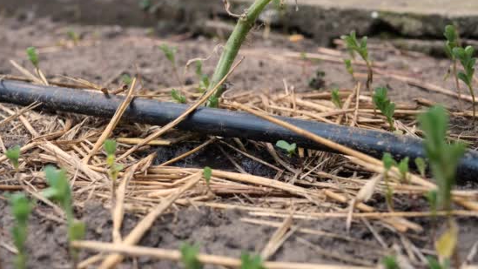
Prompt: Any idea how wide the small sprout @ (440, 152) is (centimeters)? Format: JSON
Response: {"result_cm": 1.8}

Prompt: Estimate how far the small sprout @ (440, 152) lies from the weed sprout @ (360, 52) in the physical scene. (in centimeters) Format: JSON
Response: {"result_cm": 19.8}

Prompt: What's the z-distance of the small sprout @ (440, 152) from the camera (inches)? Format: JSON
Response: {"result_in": 14.4}

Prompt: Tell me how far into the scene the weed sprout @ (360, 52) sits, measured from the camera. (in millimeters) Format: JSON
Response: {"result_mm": 553}

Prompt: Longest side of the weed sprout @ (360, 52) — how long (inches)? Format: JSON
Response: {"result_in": 1.7}

